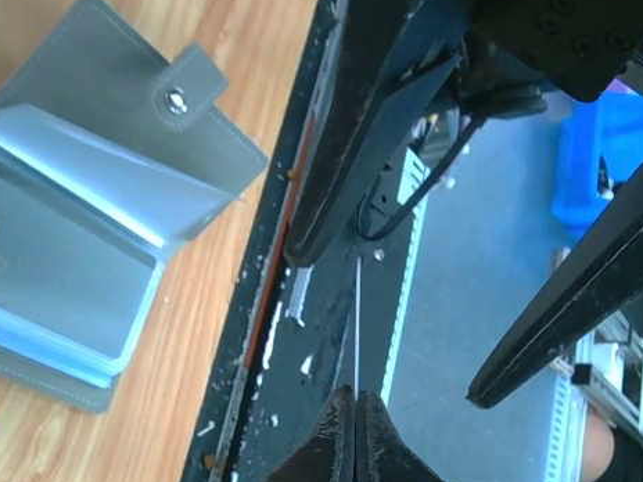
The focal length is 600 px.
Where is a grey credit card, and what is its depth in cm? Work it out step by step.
Pixel: (25, 250)
Edges: (10, 333), (76, 200)
Apparent size = √((76 - 10)² + (333 - 200)²) = 148 px
Actual size ≈ 6.3 cm
Distance from the camera = focal length × actual size / apparent size = 600 × 6.3 / 148 = 25.5 cm
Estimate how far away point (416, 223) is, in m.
0.489
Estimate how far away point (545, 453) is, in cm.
70.4
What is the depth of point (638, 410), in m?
0.936
